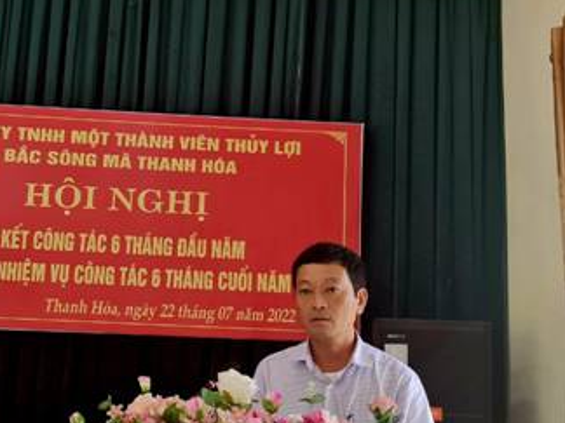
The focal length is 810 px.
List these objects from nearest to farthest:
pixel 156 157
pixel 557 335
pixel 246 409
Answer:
pixel 246 409, pixel 557 335, pixel 156 157

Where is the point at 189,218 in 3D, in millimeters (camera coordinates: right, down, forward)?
(-361, 28, 3095)

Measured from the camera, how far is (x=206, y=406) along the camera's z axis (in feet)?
3.98

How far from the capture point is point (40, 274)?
2983 millimetres

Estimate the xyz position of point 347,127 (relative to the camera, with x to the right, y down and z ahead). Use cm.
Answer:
(26, -33, 321)

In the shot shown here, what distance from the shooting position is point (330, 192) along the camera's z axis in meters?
3.14

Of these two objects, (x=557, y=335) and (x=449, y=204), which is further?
(x=449, y=204)

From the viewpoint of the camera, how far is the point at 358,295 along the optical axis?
214 centimetres

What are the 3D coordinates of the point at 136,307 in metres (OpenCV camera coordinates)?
(-0.55, 0.36, 2.99)

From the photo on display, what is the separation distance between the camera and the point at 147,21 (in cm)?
337

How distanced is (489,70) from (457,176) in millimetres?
487

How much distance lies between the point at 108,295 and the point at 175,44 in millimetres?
1085

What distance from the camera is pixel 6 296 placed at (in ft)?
9.69

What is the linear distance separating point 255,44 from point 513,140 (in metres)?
1.10

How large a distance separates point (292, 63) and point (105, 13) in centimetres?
81

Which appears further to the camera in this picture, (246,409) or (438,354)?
(438,354)

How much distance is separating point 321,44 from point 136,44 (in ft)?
2.50

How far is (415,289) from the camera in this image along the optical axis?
315cm

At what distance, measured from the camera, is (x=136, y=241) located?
3.05 metres

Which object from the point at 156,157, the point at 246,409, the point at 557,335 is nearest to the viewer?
the point at 246,409

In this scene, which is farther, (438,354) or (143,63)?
(143,63)

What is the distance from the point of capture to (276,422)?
1253 millimetres

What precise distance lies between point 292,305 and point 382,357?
908 millimetres
